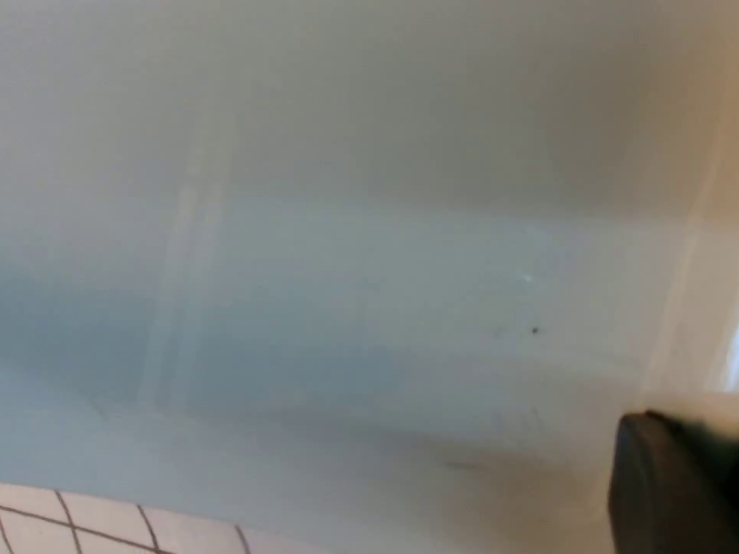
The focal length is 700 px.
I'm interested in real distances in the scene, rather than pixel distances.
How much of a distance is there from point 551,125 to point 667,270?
0.037 meters

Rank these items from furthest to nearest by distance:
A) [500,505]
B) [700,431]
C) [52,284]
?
[52,284] → [500,505] → [700,431]

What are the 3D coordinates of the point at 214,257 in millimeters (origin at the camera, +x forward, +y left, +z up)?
(180, 39, 5)

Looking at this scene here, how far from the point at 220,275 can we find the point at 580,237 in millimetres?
90

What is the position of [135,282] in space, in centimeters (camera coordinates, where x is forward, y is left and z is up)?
(19.4, 6.2, -0.1)

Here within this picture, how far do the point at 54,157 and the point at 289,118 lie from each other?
69 mm

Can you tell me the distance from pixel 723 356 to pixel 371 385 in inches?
3.17

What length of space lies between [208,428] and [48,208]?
72mm

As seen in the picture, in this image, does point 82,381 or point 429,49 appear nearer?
point 429,49

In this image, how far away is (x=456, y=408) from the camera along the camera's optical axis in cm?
16.2

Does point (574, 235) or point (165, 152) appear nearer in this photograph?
point (574, 235)

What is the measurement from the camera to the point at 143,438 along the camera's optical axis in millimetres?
211

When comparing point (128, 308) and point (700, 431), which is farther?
point (128, 308)

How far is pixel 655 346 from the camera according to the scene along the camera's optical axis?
134 mm

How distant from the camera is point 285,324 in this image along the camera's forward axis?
17.6 cm

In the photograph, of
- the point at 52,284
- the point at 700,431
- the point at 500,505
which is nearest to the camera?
the point at 700,431

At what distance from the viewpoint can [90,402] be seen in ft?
0.704

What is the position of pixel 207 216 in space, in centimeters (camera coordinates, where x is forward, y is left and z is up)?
(17.7, 4.0, 1.5)

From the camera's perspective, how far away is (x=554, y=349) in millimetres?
146

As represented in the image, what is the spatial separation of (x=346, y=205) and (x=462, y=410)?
0.055 metres

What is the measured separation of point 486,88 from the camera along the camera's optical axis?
14.2cm

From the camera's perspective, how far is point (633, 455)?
0.317 feet

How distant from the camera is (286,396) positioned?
184 mm
